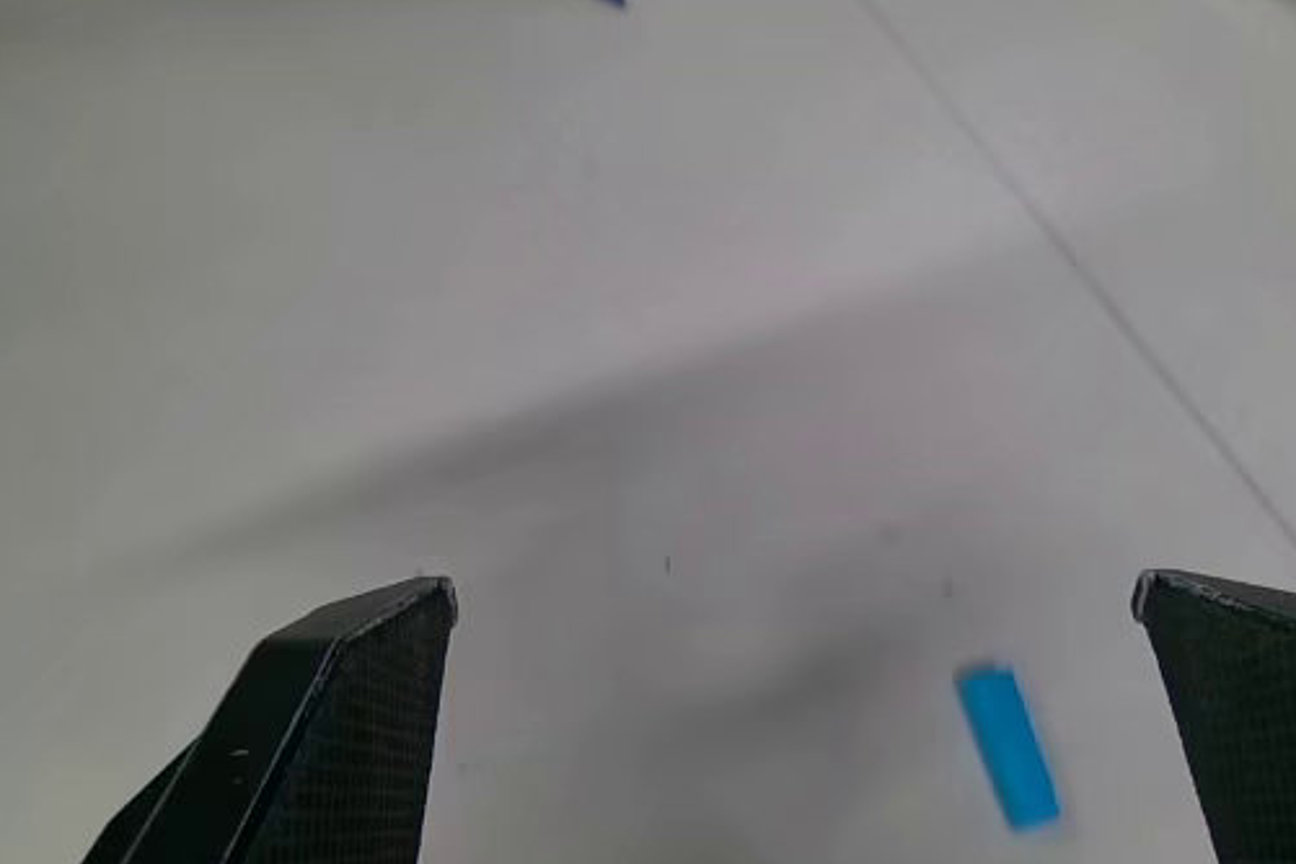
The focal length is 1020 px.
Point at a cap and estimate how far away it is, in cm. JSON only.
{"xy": [1010, 743], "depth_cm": 20.4}
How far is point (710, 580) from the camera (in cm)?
21.4
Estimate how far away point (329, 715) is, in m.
0.07
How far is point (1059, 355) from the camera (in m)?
0.28
